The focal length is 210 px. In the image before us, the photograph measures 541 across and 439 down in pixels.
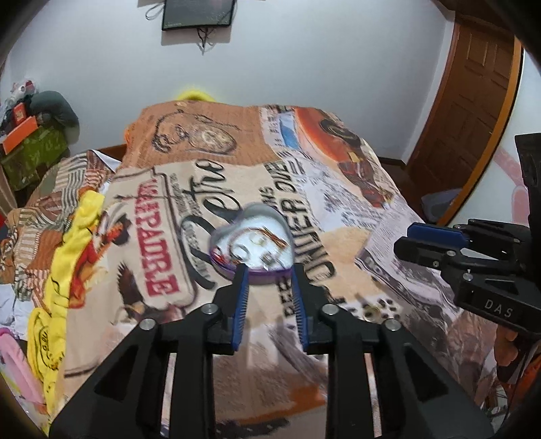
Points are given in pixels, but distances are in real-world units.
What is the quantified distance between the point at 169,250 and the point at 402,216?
0.420m

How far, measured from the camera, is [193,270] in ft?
0.760

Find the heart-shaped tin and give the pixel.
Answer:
(252, 248)

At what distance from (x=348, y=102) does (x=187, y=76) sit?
3.868 ft

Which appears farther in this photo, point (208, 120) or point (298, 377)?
point (208, 120)

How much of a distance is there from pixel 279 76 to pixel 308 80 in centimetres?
20.7

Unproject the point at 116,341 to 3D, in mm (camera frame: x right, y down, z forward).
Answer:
(-159, 127, 140)

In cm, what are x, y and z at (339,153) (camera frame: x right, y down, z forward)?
(21.3, -19.9, 59.8)

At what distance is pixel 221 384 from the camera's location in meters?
0.141

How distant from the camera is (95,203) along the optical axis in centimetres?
35.2

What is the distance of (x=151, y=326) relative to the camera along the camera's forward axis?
0.063 m

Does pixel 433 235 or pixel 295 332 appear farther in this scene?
pixel 295 332

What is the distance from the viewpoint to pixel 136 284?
0.191 m

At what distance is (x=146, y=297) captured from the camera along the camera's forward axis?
0.602 feet

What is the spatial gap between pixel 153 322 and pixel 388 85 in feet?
6.415

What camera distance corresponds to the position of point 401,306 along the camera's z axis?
0.650ft

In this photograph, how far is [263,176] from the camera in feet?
1.218

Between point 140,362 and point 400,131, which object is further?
point 400,131
